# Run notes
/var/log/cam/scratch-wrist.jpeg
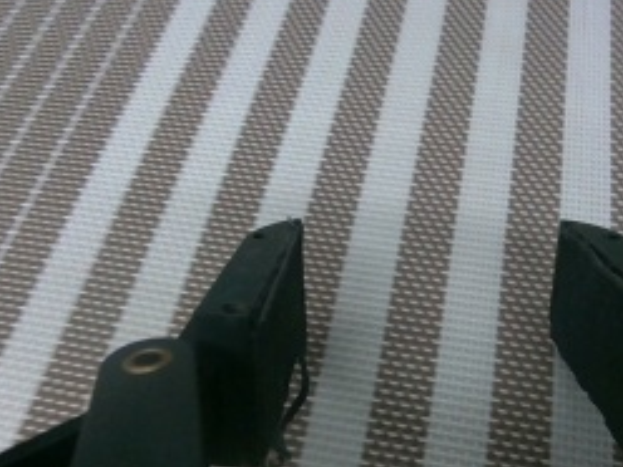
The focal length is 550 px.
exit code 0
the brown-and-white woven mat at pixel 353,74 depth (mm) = 144
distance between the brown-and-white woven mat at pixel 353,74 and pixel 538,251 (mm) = 68
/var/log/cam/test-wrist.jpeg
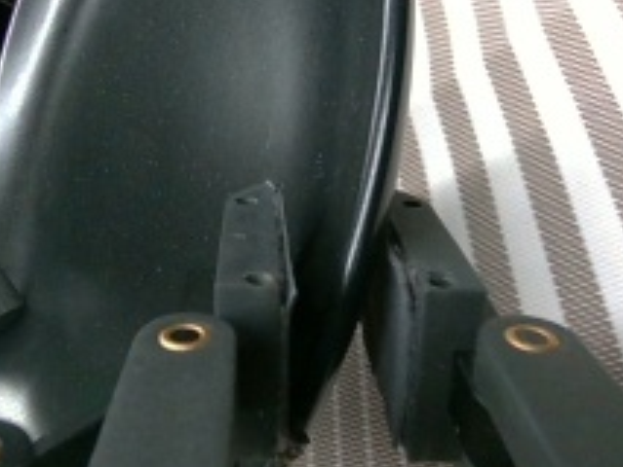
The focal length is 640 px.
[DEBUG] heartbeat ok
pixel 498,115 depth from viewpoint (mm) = 228
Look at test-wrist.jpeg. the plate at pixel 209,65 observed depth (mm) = 177
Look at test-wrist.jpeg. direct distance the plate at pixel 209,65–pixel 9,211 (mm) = 110
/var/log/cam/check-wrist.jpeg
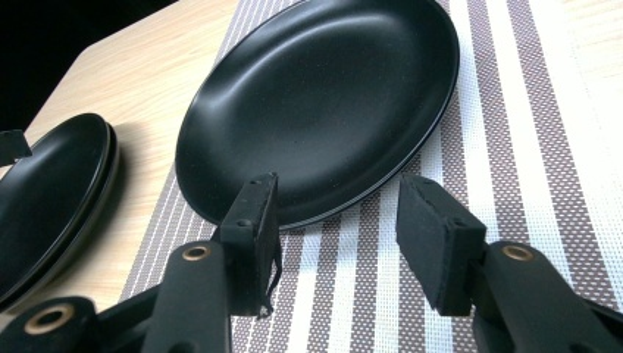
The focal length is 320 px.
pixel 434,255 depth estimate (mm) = 77
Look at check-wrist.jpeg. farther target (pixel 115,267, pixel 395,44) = pixel 115,267
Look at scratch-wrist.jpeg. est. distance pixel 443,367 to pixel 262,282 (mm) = 49
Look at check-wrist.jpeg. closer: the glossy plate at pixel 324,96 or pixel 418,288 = pixel 418,288
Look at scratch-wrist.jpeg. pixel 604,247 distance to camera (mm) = 77
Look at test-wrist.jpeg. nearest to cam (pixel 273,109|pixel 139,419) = pixel 139,419
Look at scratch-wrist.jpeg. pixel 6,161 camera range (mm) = 149
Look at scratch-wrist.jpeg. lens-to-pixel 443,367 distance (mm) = 106
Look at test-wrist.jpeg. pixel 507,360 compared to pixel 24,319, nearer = pixel 507,360
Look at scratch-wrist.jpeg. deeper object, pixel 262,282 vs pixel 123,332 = pixel 123,332
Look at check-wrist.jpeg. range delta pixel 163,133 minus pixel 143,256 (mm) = 80
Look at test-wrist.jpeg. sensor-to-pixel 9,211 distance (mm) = 234
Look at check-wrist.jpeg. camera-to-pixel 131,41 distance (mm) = 528
